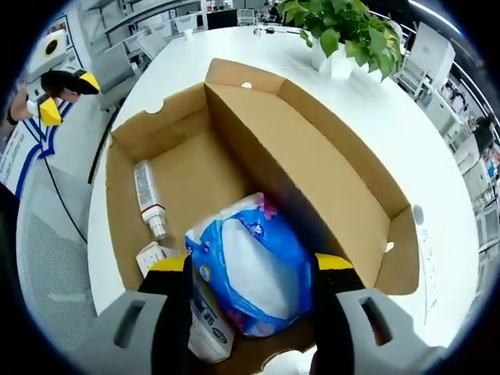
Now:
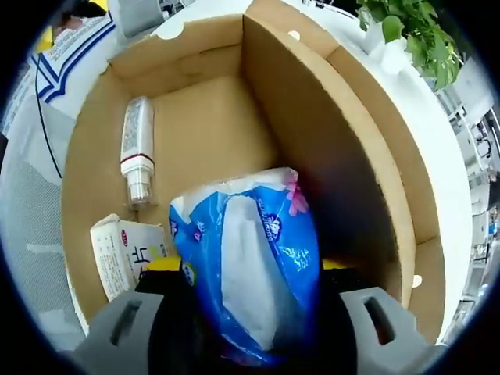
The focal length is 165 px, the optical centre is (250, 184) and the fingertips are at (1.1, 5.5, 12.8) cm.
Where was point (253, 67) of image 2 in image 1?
[220, 122]
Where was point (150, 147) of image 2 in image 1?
[159, 198]
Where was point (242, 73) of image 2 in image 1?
[213, 126]
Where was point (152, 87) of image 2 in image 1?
[149, 151]
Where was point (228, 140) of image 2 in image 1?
[214, 182]
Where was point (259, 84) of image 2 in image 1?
[228, 137]
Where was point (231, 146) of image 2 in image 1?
[217, 186]
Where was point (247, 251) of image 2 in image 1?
[241, 248]
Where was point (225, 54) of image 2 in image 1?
[198, 115]
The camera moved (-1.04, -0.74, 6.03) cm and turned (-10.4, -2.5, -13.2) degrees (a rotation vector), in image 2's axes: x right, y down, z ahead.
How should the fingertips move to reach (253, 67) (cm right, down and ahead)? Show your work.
In image 1: (220, 122)
Lens distortion: too large to triangulate
Depth: about 13.6 cm
Right of the camera: about 0.3 cm
Down from the camera: about -11.8 cm
Offset = (right, down, depth) - fingertips = (0.3, -11.8, 13.6) - (1.1, 5.5, 12.8) = (-0.8, -17.3, 0.8) cm
Is that point where the fingertips would close? no
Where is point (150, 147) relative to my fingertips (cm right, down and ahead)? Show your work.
In image 1: (159, 198)
Lens distortion: too large to triangulate
Depth: about 13.4 cm
Right of the camera: about -9.6 cm
Down from the camera: about -3.6 cm
Offset = (right, down, depth) - fingertips = (-9.6, -3.6, 13.4) - (1.1, 5.5, 12.8) = (-10.7, -9.1, 0.6) cm
Is that point where the fingertips would close? no
